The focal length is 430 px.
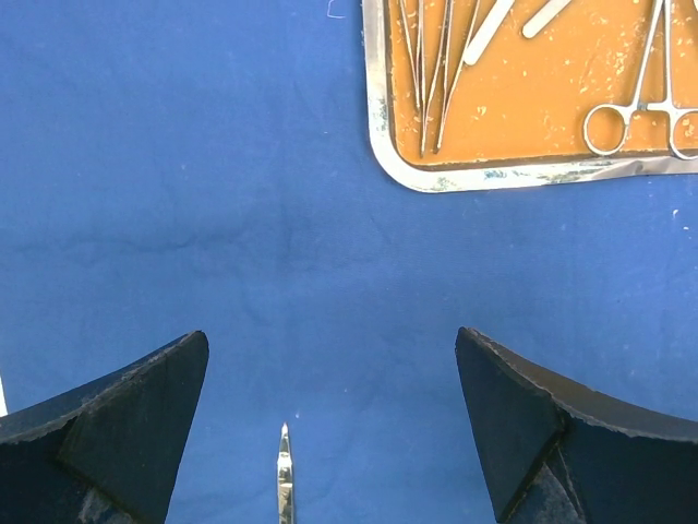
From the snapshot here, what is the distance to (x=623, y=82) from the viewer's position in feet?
0.864

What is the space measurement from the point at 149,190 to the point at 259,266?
0.081 m

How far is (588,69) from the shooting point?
10.29 inches

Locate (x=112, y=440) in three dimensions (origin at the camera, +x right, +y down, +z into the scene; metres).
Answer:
(-0.051, 0.037, 0.088)

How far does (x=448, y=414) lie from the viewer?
0.938ft

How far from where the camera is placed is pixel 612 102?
0.265 m

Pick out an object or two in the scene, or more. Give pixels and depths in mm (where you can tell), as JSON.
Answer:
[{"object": "tray", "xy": [491, 175], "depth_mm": 259}, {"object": "ring-handled forceps", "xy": [651, 104]}]

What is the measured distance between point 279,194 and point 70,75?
0.141 meters

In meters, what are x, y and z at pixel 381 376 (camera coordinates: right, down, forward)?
(0.017, 0.073, 0.282)

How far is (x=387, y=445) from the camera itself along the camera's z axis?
0.287m

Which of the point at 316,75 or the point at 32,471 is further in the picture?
the point at 316,75

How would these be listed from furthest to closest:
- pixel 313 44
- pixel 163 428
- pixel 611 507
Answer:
pixel 313 44 > pixel 163 428 > pixel 611 507

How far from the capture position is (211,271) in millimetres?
269

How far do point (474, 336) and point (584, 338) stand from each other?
19.3 cm

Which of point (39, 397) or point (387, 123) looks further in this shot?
point (39, 397)

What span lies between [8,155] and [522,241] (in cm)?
32.3

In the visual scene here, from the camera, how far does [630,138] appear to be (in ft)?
0.875

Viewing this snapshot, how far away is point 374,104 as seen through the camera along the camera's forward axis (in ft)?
0.821
